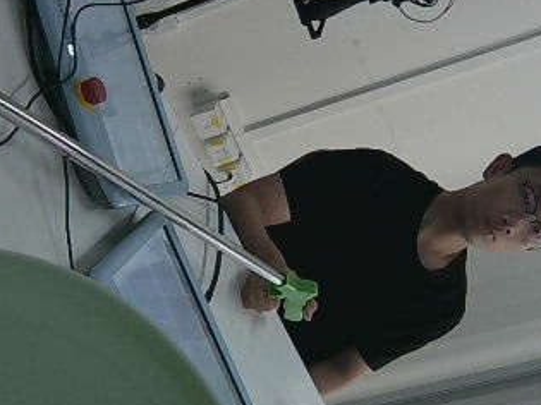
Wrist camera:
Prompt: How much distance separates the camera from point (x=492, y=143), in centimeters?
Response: 252

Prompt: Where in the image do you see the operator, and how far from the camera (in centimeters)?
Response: (x=426, y=249), 160 centimetres

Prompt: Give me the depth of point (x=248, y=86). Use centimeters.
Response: 253

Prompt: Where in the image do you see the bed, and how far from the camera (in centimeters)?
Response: Can't see any bed.

